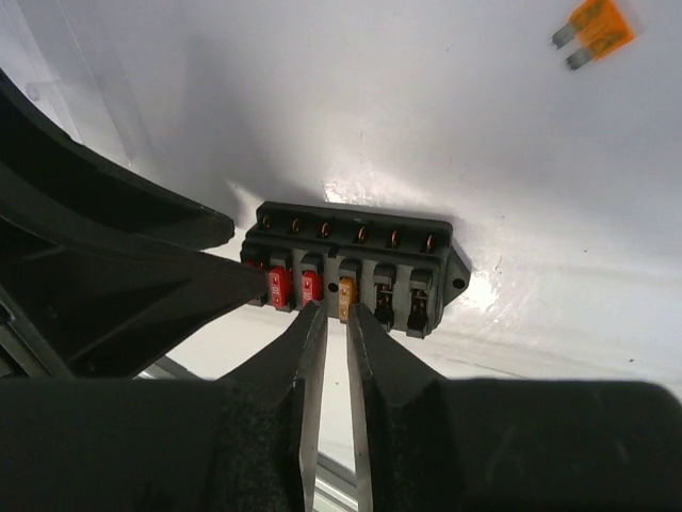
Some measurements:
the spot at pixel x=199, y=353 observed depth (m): 0.304
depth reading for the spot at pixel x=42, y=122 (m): 0.157
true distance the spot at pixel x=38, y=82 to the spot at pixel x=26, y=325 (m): 0.173
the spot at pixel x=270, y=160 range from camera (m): 0.205
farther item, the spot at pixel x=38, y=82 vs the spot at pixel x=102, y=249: spot at pixel x=38, y=82
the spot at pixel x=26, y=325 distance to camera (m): 0.130
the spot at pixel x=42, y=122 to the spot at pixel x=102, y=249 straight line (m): 0.067
